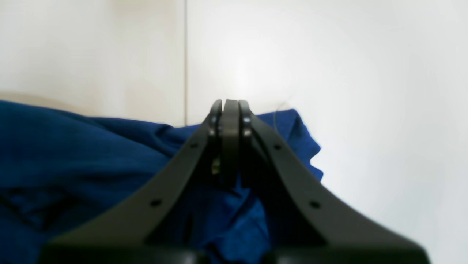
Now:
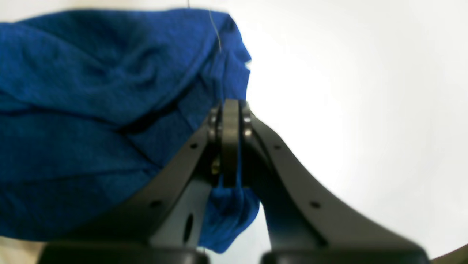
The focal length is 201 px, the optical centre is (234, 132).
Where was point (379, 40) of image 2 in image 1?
[383, 154]
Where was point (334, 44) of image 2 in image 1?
[332, 157]
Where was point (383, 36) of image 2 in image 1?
[387, 150]
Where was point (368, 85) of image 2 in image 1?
[369, 200]
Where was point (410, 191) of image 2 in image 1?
out of view
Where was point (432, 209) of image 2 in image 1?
out of view
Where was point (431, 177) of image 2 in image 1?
out of view
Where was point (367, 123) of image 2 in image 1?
hidden
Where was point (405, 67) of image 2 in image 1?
[412, 183]
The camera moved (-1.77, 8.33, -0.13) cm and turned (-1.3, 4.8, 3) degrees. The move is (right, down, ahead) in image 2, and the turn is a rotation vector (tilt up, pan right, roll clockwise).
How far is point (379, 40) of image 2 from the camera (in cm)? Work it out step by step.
In image 1: (383, 154)
Lens distortion: small
Corrected for the turn = (383, 154) rotated by (1.3, -4.8, -3) degrees = (359, 141)
Parallax in y = 141 - 40 = 101 px
Pixels from centre = 141 - 132 = 9 px
Depth = (focal length * move down - pixels from centre * move ahead) / parallax = (201 * 8.33 - 9 * (-0.13)) / 101 = (1674.33 - (-1.17)) / 101 = 1675.5 / 101 = 16.6 cm
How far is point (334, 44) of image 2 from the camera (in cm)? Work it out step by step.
In image 1: (332, 157)
Lens distortion: small
Corrected for the turn = (332, 157) rotated by (1.3, -4.8, -3) degrees = (313, 147)
Parallax in y = 147 - 44 = 103 px
Pixels from centre = 147 - 132 = 15 px
Depth = (focal length * move down - pixels from centre * move ahead) / parallax = (201 * 8.33 - 15 * (-0.13)) / 103 = (1674.33 - (-1.95)) / 103 = 1676.28 / 103 = 16.3 cm
